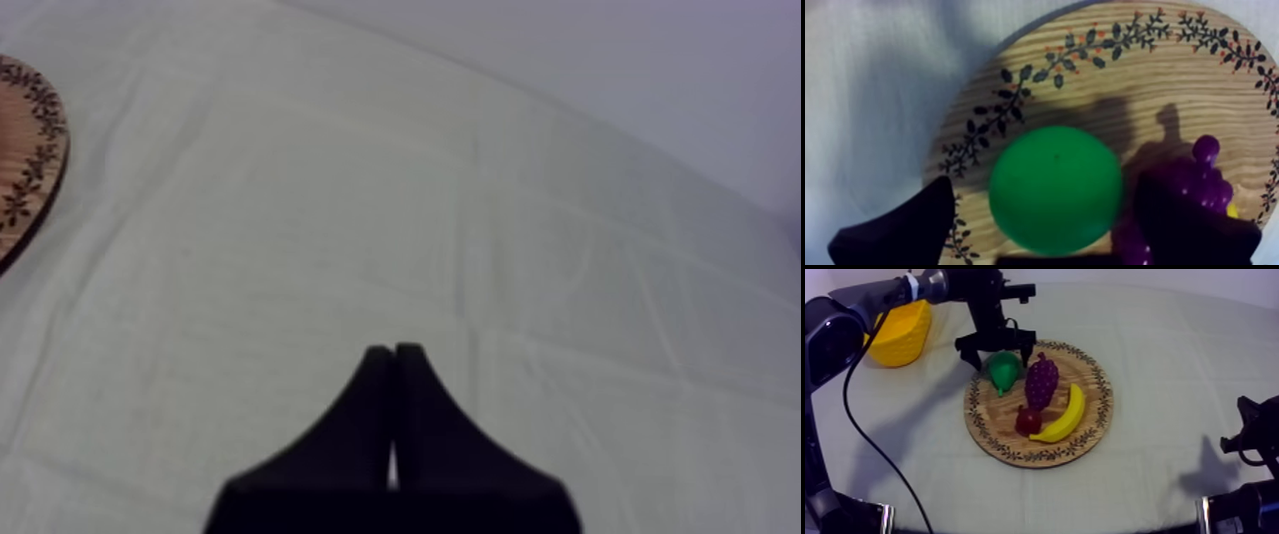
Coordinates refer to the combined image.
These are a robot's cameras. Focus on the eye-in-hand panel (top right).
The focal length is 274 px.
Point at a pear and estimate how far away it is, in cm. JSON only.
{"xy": [1055, 188], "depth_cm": 12.7}
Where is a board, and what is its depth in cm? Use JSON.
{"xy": [1087, 91], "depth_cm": 15.4}
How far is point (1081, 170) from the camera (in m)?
0.13
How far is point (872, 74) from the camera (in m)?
0.15
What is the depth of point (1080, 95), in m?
0.15
